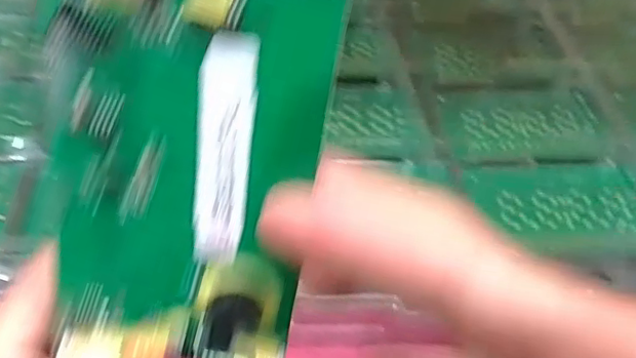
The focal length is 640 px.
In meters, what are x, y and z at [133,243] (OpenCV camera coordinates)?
(-0.044, 0.015, 0.148)

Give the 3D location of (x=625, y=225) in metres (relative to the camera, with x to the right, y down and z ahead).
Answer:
(0.163, 0.025, 0.361)

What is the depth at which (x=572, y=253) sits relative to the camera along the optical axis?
0.34 m

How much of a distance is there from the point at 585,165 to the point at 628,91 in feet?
0.27

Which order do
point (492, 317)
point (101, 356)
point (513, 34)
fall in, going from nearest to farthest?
point (492, 317) < point (101, 356) < point (513, 34)

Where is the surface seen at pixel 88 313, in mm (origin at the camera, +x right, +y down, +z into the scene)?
(-59, 35, 161)

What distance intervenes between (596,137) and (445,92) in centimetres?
9.2

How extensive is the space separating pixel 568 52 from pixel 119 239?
0.39 m

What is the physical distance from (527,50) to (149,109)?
1.229ft

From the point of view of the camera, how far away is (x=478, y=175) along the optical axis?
1.218 ft

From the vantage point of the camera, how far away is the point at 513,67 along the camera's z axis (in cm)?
44.6

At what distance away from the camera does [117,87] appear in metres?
0.13

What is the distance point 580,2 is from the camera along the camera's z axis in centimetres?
49.4

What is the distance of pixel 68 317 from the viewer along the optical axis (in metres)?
0.16

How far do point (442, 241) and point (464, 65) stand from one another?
0.33 metres

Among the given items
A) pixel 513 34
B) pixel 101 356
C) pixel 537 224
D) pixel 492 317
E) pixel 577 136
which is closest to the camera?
pixel 492 317

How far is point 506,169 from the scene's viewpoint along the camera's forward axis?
378 mm

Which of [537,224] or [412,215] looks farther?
[537,224]

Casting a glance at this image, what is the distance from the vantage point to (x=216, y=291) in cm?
15.4

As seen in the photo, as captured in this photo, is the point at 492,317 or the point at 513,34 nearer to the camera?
the point at 492,317

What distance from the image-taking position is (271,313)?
16.2 cm

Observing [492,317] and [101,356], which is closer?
[492,317]

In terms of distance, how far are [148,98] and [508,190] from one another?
0.905 ft
